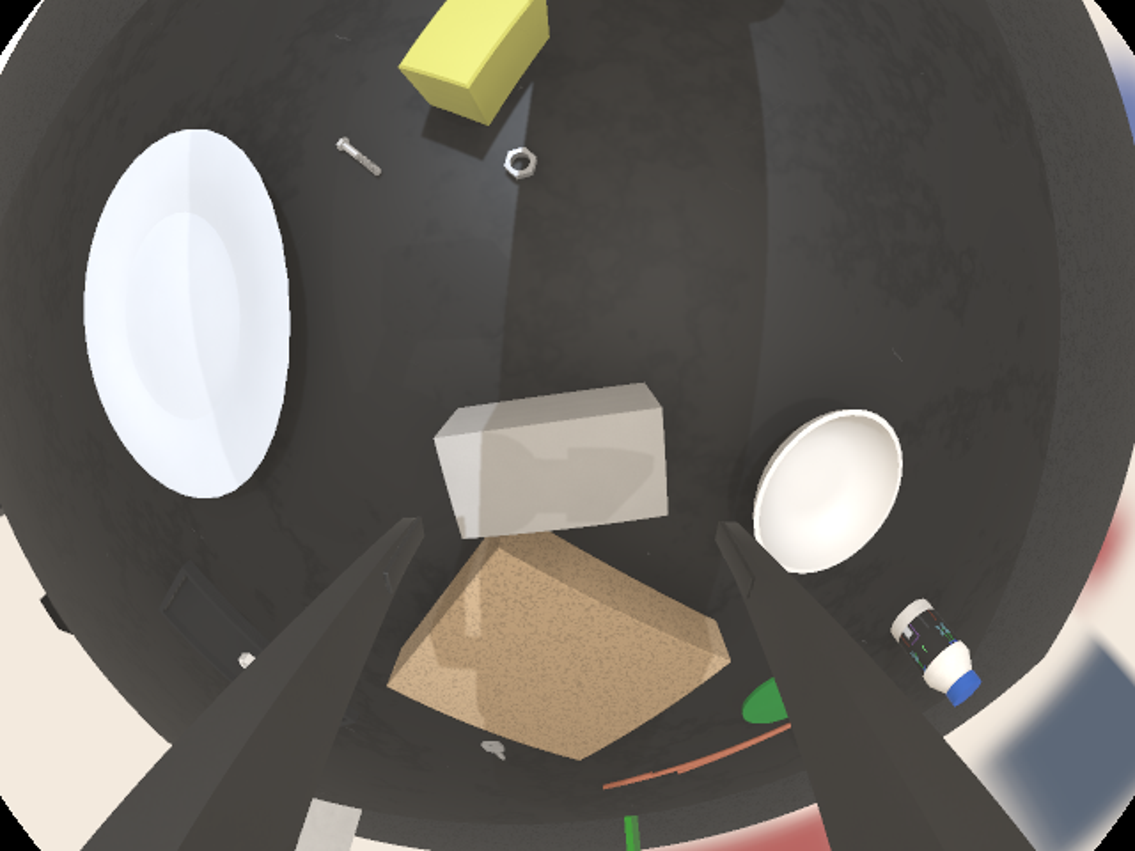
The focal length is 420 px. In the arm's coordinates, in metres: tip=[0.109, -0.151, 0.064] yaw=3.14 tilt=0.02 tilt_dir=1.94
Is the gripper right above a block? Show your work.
Block: at (555, 461)
Spot straight below the gripper: (569, 451)
Error right in the picture: about -0.006 m
Error up in the picture: about -0.005 m
Picture right, in the arm's axes = (cos(yaw), sin(yaw)) = (cos(3.14), sin(3.14)) = (-1.000, 0.002)
Picture up, in the arm's axes = (-sin(yaw), cos(yaw)) = (-0.002, -1.000)
Move = error right * picture right + error up * picture up = -0.006 * (-1.000, 0.002) + (-0.005) * (-0.002, -1.000) = (0.006, 0.005) m
Target = tip + move = (0.109, -0.151) + (0.006, 0.005) = (0.115, -0.146) m
Length of the move = sqrt(0.006^2 + 0.005^2) = 0.008 m
Lined up (within 0.02 m)? 0.008 < 0.02, so yes
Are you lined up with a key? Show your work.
Key: at (493, 747)
Spot straight below the gripper: (569, 451)
Error right in the picture: about -0.067 m
Error up in the picture: about -0.325 m
Picture right, in the arm's axes = (cos(yaw), sin(yaw)) = (cos(3.14), sin(3.14)) = (-1.000, 0.002)
Picture up, in the arm's axes = (-sin(yaw), cos(yaw)) = (-0.002, -1.000)
Move = error right * picture right + error up * picture up = -0.067 * (-1.000, 0.002) + (-0.325) * (-0.002, -1.000) = (0.068, 0.325) m
Target = tip + move = (0.109, -0.151) + (0.068, 0.325) = (0.177, 0.174) m
Length of the move = sqrt(0.068^2 + 0.325^2) = 0.332 m
Lined up (within 0.02 m)? 0.332 >= 0.02, so no
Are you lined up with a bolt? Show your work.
Bolt: at (359, 156)
Spot straight below the gripper: (569, 451)
Error right in the picture: about -0.103 m
Error up in the picture: about 0.134 m
Picture right, in the arm's axes = (cos(yaw), sin(yaw)) = (cos(3.14), sin(3.14)) = (-1.000, 0.002)
Picture up, in the arm's axes = (-sin(yaw), cos(yaw)) = (-0.002, -1.000)
Move = error right * picture right + error up * picture up = -0.103 * (-1.000, 0.002) + 0.134 * (-0.002, -1.000) = (0.103, -0.134) m
Target = tip + move = (0.109, -0.151) + (0.103, -0.134) = (0.212, -0.285) m
Length of the move = sqrt(0.103^2 + (-0.134)^2) = 0.169 m
Lined up (within 0.02 m)? 0.169 >= 0.02, so no
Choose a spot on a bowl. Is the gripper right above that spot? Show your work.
Bowl: at (827, 490)
Spot straight below the gripper: (569, 451)
Error right in the picture: about 0.154 m
Error up in the picture: about -0.042 m
Picture right, in the arm's axes = (cos(yaw), sin(yaw)) = (cos(3.14), sin(3.14)) = (-1.000, 0.002)
Picture up, in the arm's axes = (-sin(yaw), cos(yaw)) = (-0.002, -1.000)
Move = error right * picture right + error up * picture up = 0.154 * (-1.000, 0.002) + (-0.042) * (-0.002, -1.000) = (-0.154, 0.042) m
Target = tip + move = (0.109, -0.151) + (-0.154, 0.042) = (-0.045, -0.109) m
Length of the move = sqrt((-0.154)^2 + 0.042^2) = 0.160 m
Lined up (within 0.02 m)? 0.160 >= 0.02, so no
